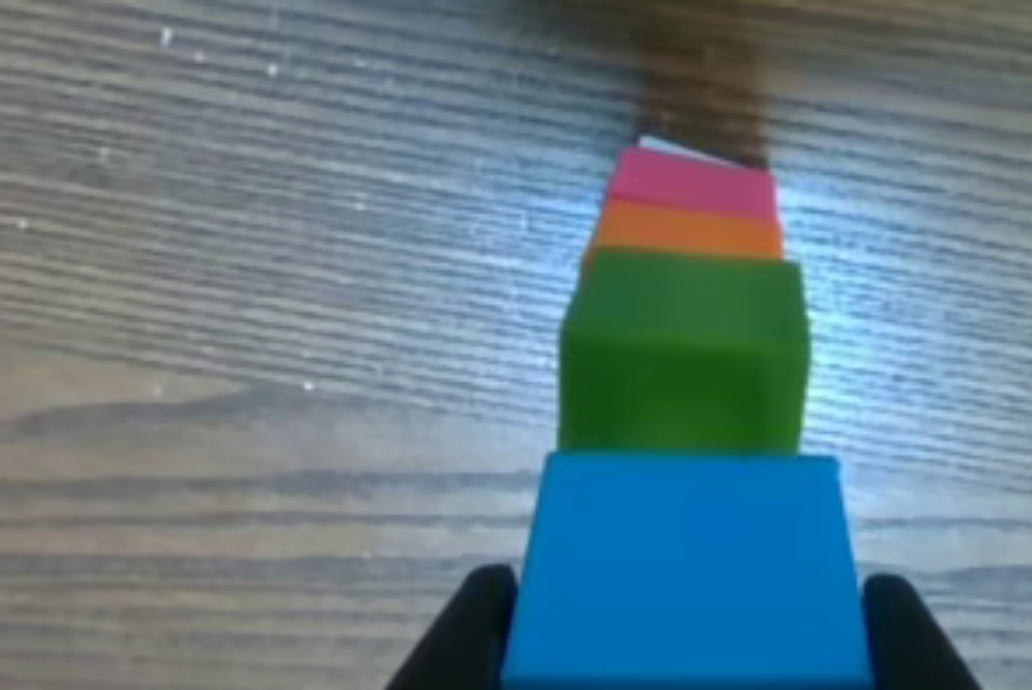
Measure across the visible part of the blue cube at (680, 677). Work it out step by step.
Real size: about 2.5 cm
Endpoints: (505, 677), (869, 677)
Size in the image = 869 - 505 = 364 px
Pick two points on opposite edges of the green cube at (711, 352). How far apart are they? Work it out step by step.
Real size: about 2.7 cm
Endpoints: (561, 349), (806, 355)
Size in the image = sqrt((806 - 561)^2 + (355 - 349)^2) = 245 px
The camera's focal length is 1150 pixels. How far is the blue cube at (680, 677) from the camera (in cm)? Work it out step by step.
Distance from the camera = focal length * real size / size in the image = 1150 * 2.5 / 364 = 7.9 cm
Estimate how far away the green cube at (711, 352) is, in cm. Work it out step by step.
Distance from the camera = focal length * real size / size in the image = 1150 * 2.7 / 245 = 12.7 cm
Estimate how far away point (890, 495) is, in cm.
23.7
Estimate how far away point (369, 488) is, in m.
0.242
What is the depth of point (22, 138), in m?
0.220
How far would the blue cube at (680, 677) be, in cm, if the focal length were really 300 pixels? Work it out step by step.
Distance from the camera = focal length * real size / size in the image = 300 * 2.5 / 364 = 2.1 cm
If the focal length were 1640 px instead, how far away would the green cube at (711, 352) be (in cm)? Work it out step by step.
Distance from the camera = focal length * real size / size in the image = 1640 * 2.7 / 245 = 18.1 cm
